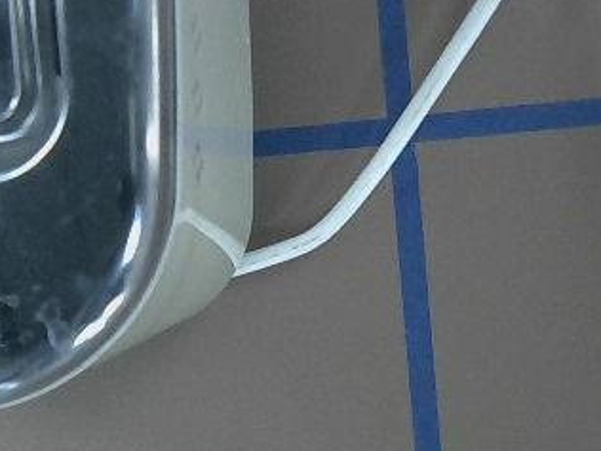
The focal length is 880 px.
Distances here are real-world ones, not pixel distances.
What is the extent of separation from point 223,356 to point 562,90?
0.160m

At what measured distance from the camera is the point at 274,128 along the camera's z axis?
1.088 ft

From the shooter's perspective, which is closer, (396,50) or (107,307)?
(107,307)

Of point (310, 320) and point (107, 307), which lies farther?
point (310, 320)

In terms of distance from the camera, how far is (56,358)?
152 mm

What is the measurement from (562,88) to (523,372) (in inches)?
4.16

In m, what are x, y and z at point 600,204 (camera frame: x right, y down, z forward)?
(0.111, -0.008, 0.326)

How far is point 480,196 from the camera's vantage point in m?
0.328

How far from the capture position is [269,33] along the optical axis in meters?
0.333

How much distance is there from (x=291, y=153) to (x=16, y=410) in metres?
0.143

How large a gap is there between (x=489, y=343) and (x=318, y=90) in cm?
11.4

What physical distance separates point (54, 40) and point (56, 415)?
0.215 meters

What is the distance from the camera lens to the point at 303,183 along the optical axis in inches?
13.02

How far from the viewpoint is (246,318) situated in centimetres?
33.1

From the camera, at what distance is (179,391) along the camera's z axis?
1.089 ft

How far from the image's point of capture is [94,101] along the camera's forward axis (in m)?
0.152

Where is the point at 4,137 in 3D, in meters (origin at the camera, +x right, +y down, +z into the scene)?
(-0.050, -0.015, 0.152)

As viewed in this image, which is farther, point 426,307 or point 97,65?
point 426,307

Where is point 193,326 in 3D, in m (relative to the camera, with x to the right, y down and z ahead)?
(-0.041, 0.038, 0.332)

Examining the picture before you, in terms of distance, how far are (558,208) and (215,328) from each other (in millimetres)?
135

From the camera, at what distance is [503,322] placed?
1.073ft
